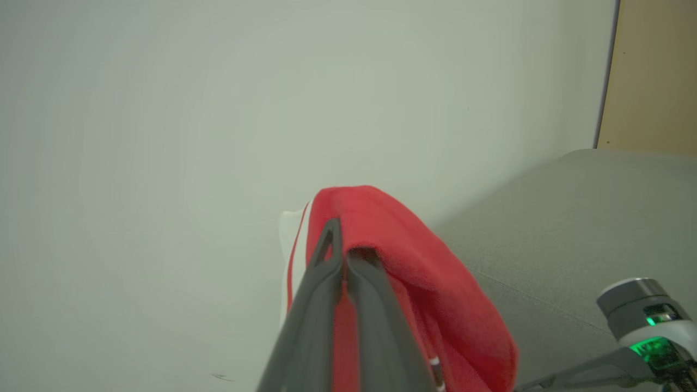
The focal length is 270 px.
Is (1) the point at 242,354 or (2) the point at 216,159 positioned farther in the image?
(1) the point at 242,354

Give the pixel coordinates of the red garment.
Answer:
(413,256)

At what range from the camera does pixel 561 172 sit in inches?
33.18

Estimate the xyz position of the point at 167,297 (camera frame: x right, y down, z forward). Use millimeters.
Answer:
(-296, 178, 435)

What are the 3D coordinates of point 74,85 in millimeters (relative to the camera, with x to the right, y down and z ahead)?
(-344, -134, 319)

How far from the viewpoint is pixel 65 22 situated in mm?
299

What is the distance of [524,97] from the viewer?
3.168 ft

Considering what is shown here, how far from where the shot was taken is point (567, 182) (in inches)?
29.90

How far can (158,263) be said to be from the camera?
41.7cm

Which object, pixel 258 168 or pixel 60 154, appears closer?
pixel 60 154

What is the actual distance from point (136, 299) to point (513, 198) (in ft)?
2.79

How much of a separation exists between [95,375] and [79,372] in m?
0.02

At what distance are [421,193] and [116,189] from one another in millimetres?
660

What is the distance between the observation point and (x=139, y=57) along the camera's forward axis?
34.9 centimetres

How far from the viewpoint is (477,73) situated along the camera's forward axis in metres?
0.78

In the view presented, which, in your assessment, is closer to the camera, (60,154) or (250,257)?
(60,154)

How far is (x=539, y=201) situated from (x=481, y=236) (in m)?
0.23

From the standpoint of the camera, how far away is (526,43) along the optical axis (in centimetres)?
89.7
